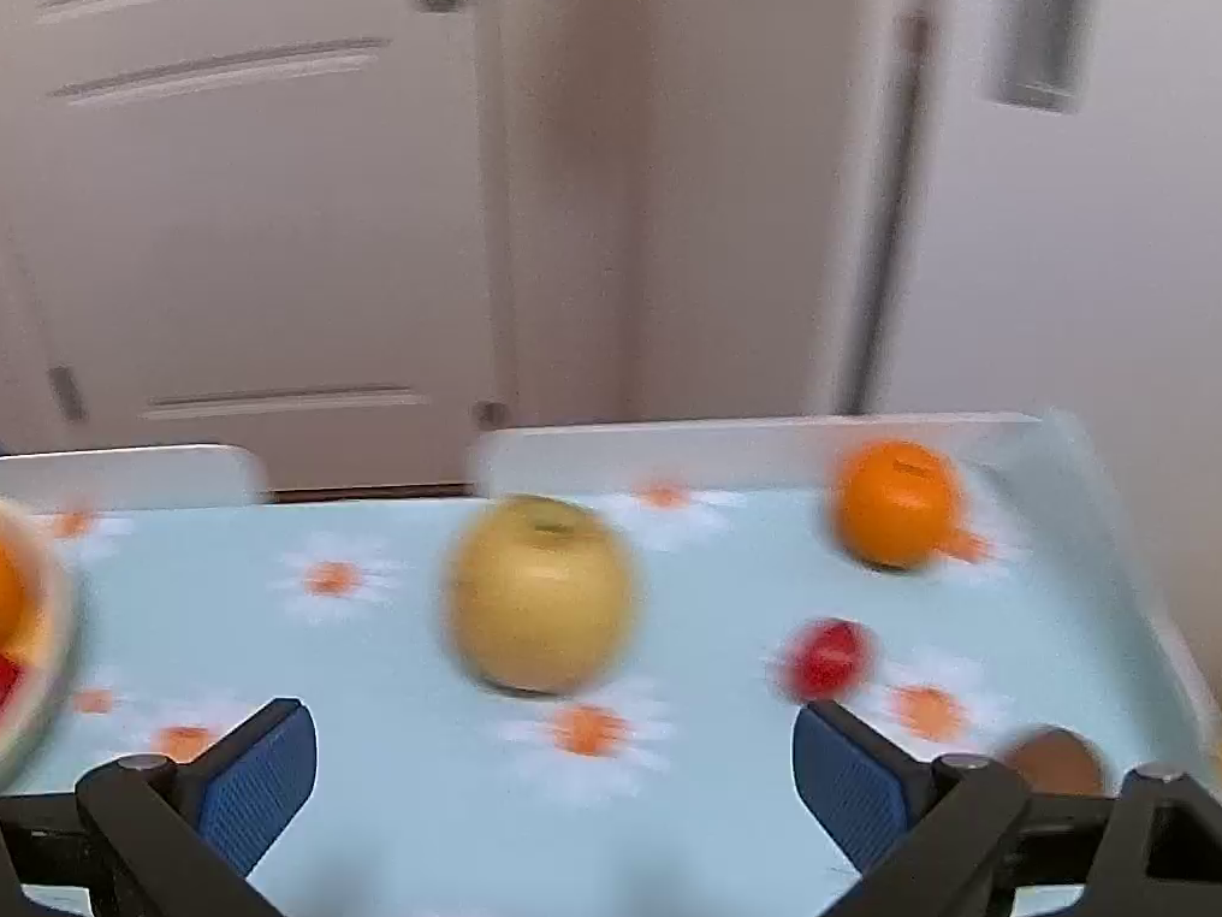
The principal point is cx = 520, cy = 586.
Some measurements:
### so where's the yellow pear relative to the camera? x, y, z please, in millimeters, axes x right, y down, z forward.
(-1, 33, 311)

